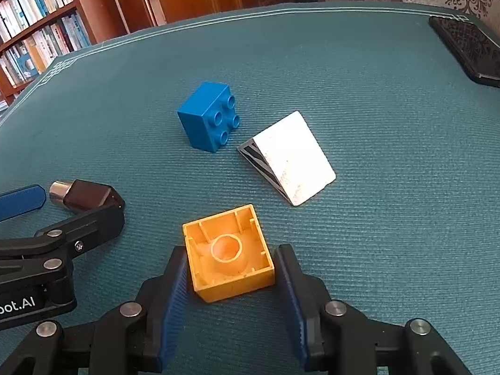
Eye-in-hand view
1. If the arms must not cross, with one working from the image's left and the other from its right, which object goes to the right arm, the blue brick at x=209, y=123 or the white striped wedge?
the white striped wedge
2. If the white striped wedge tows the blue brick at x=209, y=123 behind it, which way is the pair heading in the image, right or left?
right
3. A vertical line starts at the photo's centre and slides sideways. To cross the case at x=85, y=194 before reaching a side edge, which way should it slide, left or right?
left
